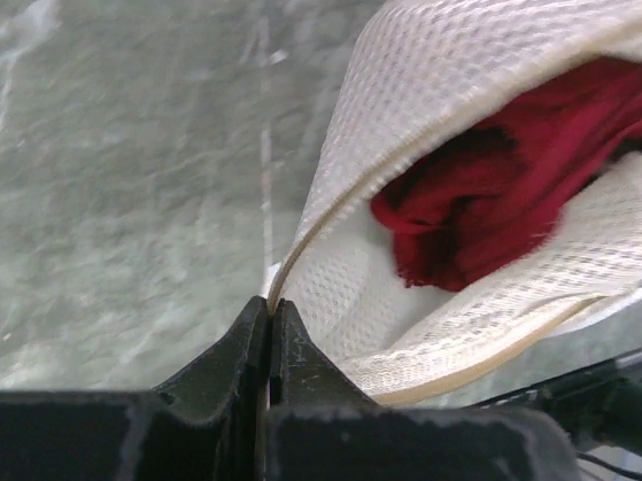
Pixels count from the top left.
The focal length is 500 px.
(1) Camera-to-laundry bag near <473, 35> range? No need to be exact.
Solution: 120 millimeters
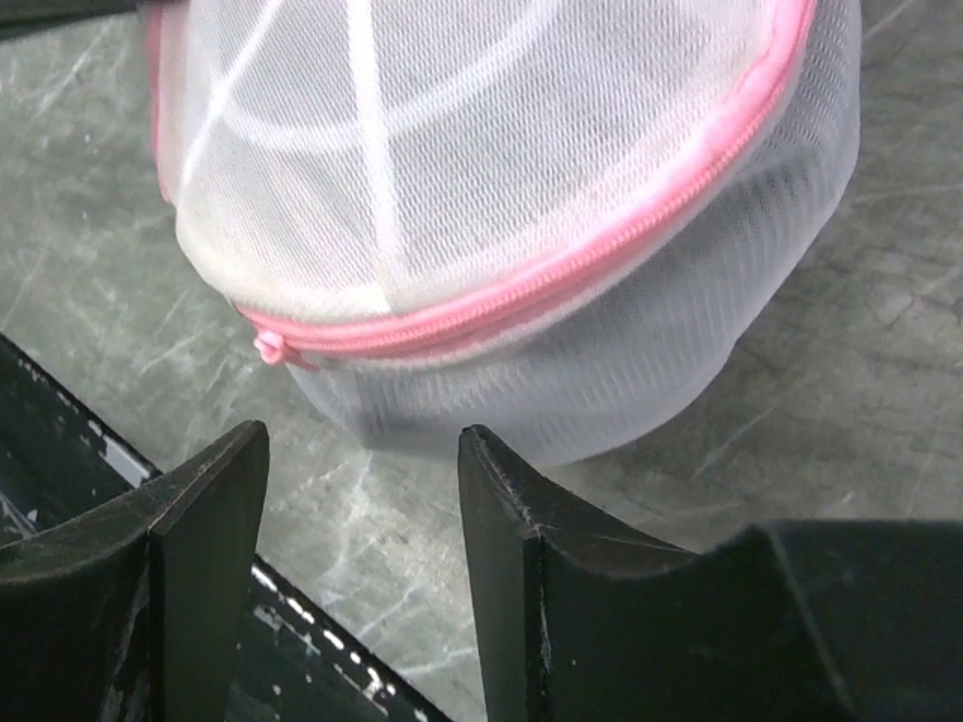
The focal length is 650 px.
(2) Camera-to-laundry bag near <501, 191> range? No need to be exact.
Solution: 109 millimeters
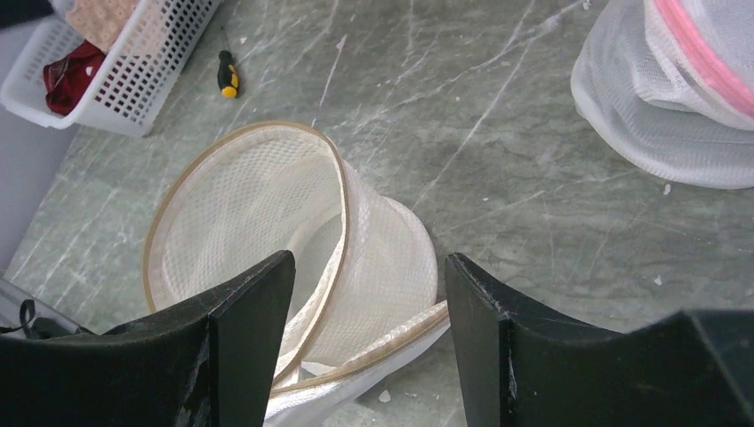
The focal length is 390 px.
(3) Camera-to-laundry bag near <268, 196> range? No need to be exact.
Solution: 306 millimeters
